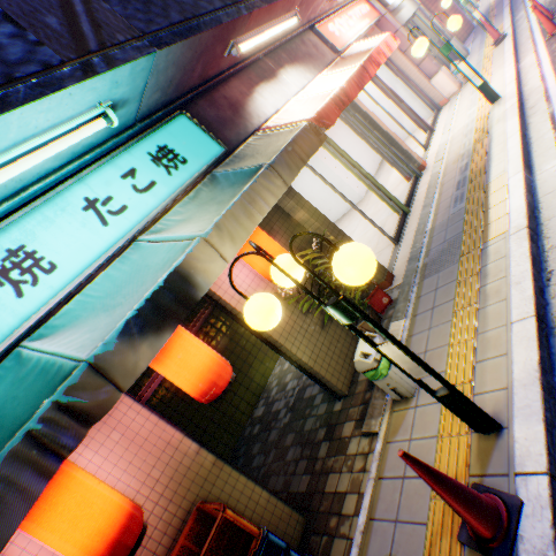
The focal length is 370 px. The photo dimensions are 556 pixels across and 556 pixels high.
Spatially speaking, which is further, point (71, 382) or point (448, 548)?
point (448, 548)

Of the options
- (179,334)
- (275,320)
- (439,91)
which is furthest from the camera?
(439,91)

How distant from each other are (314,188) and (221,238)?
9578mm

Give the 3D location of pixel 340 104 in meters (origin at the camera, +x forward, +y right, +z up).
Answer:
(5.39, 0.96, 2.67)

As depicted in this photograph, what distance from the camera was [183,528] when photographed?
11.8 feet

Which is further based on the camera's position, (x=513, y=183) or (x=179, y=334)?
(x=513, y=183)

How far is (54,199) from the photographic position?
339 cm

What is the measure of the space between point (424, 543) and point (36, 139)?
4.25 meters

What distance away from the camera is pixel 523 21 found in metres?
10.7

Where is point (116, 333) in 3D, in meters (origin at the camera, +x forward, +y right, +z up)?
(2.53, -1.06, -0.35)

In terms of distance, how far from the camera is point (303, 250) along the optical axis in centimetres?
578

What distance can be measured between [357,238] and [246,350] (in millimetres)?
3964

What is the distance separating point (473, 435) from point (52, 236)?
3920mm

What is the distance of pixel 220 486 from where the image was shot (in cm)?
389

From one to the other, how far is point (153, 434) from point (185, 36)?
13.3 ft

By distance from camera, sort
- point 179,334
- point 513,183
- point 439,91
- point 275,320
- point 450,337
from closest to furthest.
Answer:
point 275,320 → point 179,334 → point 450,337 → point 513,183 → point 439,91

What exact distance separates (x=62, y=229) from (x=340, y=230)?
3.86 metres

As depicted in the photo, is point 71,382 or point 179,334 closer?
point 71,382

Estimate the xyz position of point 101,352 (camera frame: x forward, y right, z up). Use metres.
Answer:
(2.44, -1.11, -0.46)

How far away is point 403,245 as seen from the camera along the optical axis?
6.69 m

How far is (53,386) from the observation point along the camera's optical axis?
8.15 ft

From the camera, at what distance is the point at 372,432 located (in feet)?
13.6

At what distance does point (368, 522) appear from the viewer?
3441 millimetres
